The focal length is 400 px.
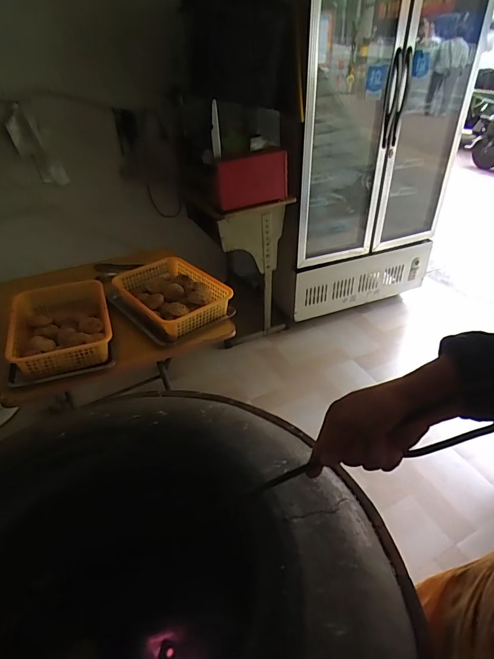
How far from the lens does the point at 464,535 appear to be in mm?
1462

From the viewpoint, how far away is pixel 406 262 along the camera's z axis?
253.5 cm

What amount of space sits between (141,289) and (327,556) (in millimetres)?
1146

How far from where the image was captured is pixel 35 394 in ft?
3.598

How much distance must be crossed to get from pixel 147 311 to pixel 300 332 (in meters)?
1.422

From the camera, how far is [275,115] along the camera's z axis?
6.716 ft

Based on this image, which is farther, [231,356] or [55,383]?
[231,356]

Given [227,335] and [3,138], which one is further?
[3,138]

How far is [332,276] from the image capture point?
238.8 cm

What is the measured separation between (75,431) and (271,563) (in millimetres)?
369

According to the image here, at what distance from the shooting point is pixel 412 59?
182.5 cm

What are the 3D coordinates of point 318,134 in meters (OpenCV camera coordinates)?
(0.461, -1.248, 2.589)

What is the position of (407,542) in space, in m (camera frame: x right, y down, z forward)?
(0.587, 0.777, 1.472)

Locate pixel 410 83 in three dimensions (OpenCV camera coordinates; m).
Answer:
(0.780, -1.172, 1.925)

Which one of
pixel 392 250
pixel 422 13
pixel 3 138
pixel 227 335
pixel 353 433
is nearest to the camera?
pixel 353 433

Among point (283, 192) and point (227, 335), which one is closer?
point (227, 335)

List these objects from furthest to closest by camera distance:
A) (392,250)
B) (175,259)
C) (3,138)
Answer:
(392,250) → (3,138) → (175,259)

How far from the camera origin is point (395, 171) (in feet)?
7.512

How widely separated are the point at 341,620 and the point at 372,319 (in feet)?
7.916

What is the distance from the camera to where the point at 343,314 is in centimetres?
271.1

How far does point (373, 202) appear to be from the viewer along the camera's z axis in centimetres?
222.6

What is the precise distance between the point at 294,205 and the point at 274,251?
266mm

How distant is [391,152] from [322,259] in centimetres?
65.4
